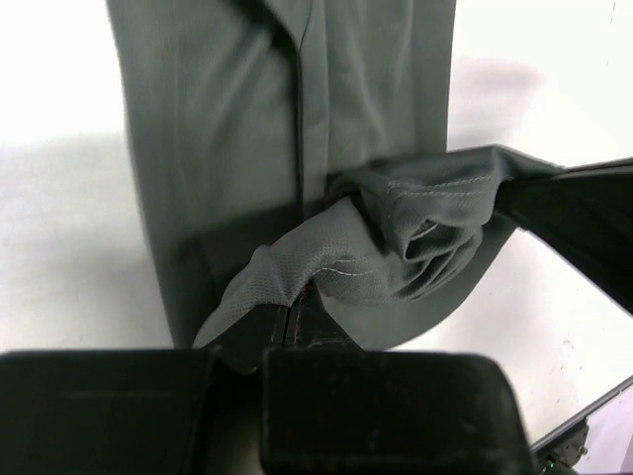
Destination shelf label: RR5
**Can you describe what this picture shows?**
A dark grey-green garment lies partly bunched up on a white surface, with black gripper parts reaching in from the bottom and right edges.

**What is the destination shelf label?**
The destination shelf label is RR5.

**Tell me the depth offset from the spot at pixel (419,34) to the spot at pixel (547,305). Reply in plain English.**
By about 17.0 cm.

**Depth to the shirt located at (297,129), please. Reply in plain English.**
20.0 cm.

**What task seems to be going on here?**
Folding a garment

